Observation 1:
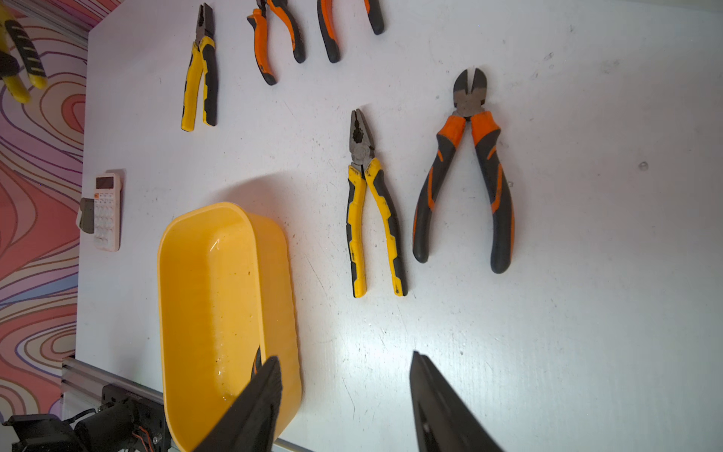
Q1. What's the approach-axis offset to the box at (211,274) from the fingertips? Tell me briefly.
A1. About 22.8 centimeters, forward only.

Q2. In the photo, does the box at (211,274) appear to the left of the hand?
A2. yes

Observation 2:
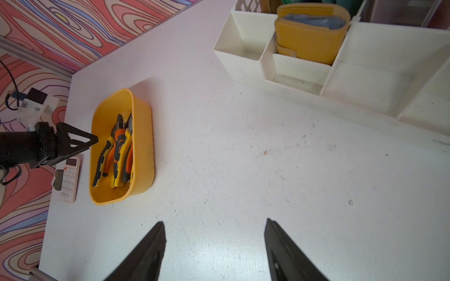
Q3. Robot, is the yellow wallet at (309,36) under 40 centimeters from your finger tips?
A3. yes

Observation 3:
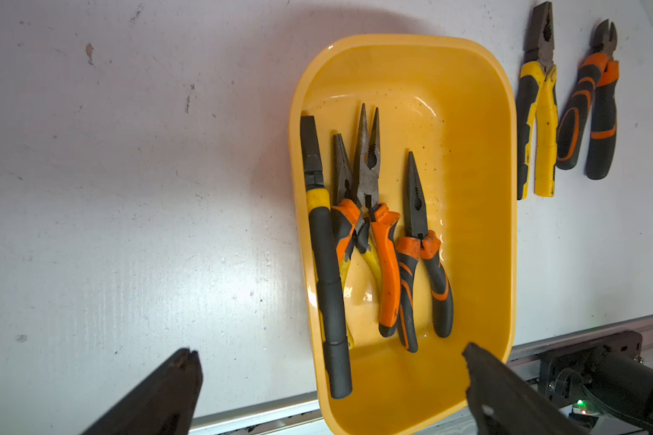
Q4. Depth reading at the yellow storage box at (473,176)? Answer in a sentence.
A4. I'd say 23.3 centimeters.

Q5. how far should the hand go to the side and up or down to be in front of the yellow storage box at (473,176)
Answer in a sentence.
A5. I'd say 12.1 centimeters to the right and 0.4 centimeters up.

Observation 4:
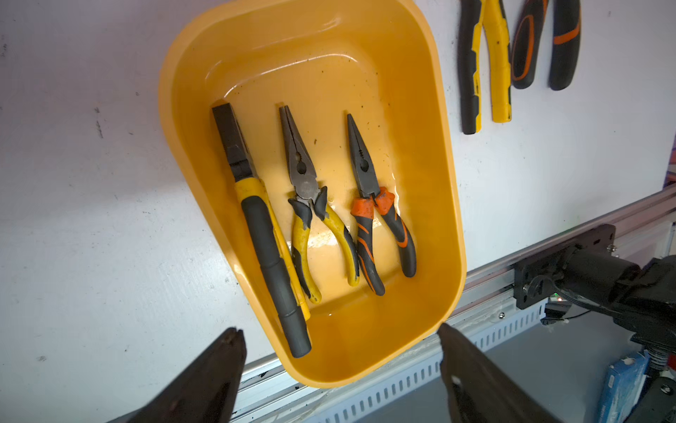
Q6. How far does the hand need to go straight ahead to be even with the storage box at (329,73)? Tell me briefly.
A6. Approximately 15.4 centimeters.

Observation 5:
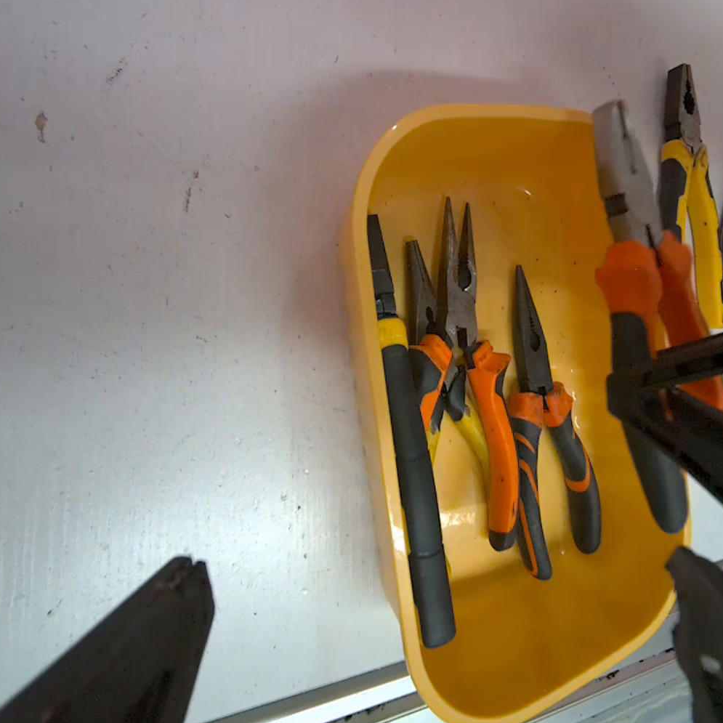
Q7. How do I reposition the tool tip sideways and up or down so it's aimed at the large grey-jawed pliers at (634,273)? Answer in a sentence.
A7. Adjust 8.1 centimeters to the right and 1.2 centimeters up.

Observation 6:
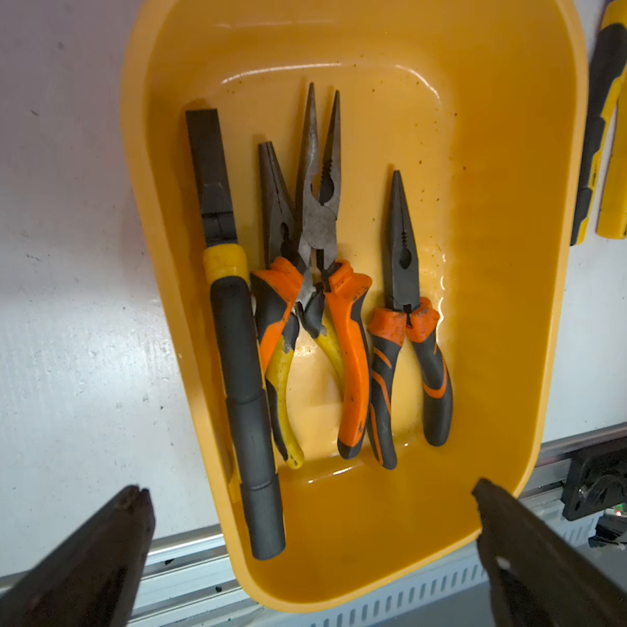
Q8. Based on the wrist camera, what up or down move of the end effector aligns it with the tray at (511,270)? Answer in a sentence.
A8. Offset is 2.4 centimeters up.

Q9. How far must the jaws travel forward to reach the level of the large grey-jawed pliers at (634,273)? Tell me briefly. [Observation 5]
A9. Around 11.9 centimeters to go.

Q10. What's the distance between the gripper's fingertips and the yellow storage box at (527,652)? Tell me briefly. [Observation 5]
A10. 17.8 centimeters from the fingertips.

